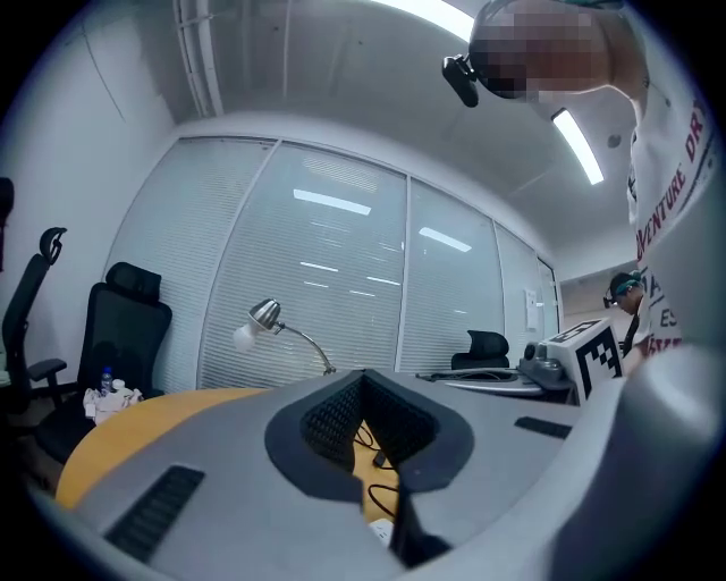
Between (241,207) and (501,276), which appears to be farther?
(501,276)

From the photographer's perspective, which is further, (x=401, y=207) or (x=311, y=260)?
(x=401, y=207)

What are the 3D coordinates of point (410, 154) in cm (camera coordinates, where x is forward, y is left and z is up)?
(139.5, -47.8, 131.0)

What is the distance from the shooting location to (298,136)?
1.098 meters

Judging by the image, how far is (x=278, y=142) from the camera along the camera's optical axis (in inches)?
40.43

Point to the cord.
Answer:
[379,459]

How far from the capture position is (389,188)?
1.197 m

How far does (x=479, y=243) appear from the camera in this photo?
53.98 inches

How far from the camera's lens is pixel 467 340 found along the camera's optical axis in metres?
1.104

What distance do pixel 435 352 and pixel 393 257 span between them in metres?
0.672

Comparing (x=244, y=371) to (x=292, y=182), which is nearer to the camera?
(x=244, y=371)

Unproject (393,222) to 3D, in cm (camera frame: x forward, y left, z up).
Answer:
(113.0, -21.9, 45.3)

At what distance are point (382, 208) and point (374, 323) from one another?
31.21 inches

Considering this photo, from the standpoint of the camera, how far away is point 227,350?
716 millimetres

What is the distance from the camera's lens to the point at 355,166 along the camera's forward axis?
116.6cm

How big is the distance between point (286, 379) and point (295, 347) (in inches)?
6.81

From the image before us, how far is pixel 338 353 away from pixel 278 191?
106.3cm

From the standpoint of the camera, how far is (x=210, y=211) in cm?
80.9
